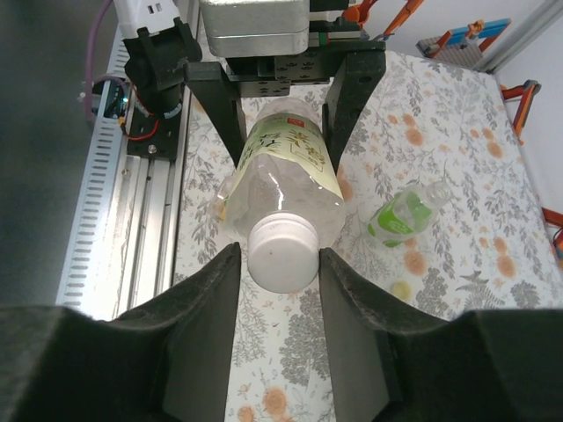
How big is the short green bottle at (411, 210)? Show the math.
Real size ≈ 12.8 cm
Endpoints: (379, 239), (444, 182)
Size in pixels = √((444 - 379)² + (239 - 182)²) = 86 px
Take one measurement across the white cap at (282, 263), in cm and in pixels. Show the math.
Real size ≈ 3.5 cm
Endpoints: (282, 213), (282, 293)
Size in pixels = 293 - 213 = 80 px
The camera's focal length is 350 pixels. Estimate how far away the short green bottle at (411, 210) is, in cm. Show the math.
Depth = focal length · real size / size in pixels = 350 · 12.8 / 86 = 52.1 cm
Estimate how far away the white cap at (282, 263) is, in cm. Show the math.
Depth = focal length · real size / size in pixels = 350 · 3.5 / 80 = 15.3 cm
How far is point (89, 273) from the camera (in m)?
0.432
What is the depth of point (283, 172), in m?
0.170
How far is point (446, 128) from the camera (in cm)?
72.2
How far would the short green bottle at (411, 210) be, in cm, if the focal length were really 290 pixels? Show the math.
Depth = focal length · real size / size in pixels = 290 · 12.8 / 86 = 43.2 cm
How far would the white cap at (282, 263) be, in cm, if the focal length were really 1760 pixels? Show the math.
Depth = focal length · real size / size in pixels = 1760 · 3.5 / 80 = 77.0 cm
